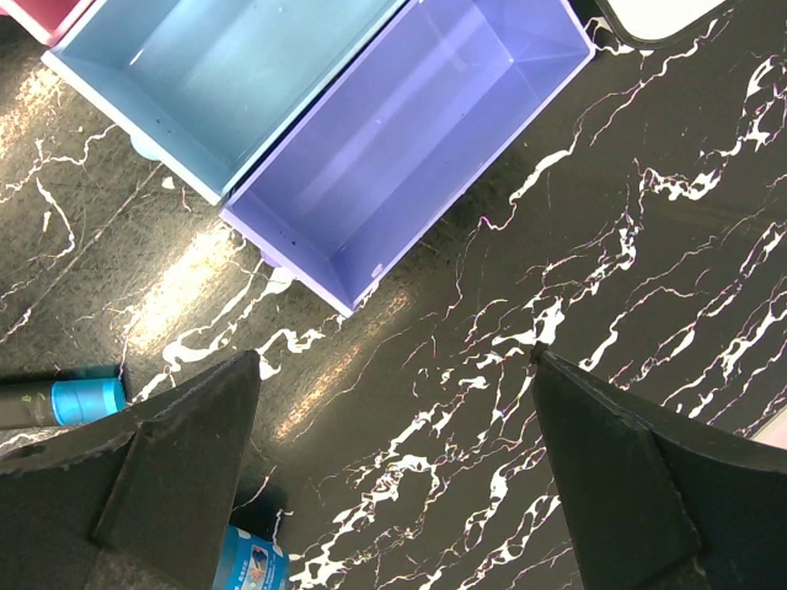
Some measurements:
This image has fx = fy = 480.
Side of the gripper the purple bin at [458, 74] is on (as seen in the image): right
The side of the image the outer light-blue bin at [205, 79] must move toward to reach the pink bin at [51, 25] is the left.
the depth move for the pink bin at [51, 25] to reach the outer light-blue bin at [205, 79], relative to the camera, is farther
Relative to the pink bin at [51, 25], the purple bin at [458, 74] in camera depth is farther.
